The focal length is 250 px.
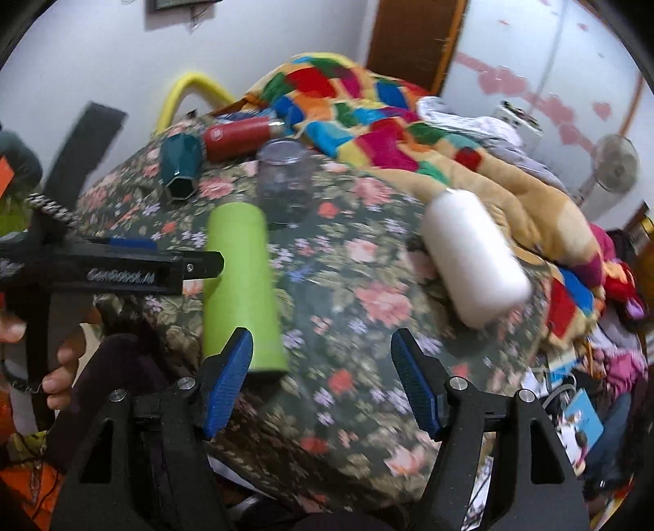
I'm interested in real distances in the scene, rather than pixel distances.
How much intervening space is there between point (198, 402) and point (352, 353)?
177 mm

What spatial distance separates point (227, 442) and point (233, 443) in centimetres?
1.2

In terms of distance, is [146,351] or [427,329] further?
[146,351]

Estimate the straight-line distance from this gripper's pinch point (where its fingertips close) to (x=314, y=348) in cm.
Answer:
10.2

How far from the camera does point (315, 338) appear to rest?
0.754 feet

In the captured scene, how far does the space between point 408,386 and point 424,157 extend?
65.4cm

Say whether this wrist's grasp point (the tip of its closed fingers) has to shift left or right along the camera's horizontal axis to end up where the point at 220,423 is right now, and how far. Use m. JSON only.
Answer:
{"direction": "left", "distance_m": 0.033}

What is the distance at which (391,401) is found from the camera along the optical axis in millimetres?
201

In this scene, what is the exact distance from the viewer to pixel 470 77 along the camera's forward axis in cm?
123.3

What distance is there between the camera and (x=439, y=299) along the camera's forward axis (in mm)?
259

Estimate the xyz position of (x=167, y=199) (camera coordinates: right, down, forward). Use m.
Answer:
(-0.226, -0.106, 0.319)

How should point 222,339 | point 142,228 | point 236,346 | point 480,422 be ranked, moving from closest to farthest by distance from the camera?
1. point 480,422
2. point 236,346
3. point 222,339
4. point 142,228

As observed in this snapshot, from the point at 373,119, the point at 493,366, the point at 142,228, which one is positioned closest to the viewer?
the point at 493,366

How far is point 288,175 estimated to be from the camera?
0.819 ft

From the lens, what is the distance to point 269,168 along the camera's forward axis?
245 millimetres

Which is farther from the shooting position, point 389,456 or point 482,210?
point 482,210

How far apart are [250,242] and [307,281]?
76 millimetres

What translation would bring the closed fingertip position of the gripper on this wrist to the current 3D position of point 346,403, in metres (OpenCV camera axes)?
(0.023, 0.080, 0.070)

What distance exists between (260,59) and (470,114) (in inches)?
63.69

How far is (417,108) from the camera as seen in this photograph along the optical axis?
0.794 metres

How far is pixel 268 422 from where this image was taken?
188mm

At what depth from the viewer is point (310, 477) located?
0.235m

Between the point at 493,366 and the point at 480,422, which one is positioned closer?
the point at 480,422

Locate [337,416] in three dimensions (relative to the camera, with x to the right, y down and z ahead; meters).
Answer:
(0.016, 0.127, 0.193)

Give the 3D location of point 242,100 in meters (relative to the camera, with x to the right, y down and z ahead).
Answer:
(-0.291, -0.645, 0.769)

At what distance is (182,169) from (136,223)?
0.106 meters

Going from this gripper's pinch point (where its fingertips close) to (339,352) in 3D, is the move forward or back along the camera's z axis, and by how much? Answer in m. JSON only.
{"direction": "forward", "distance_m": 0.095}
